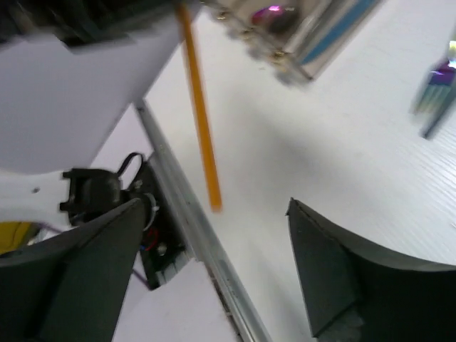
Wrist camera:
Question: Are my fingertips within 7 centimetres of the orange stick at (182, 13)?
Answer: No

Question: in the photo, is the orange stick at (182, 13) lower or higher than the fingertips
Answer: Higher

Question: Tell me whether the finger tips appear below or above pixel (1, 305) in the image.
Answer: Above

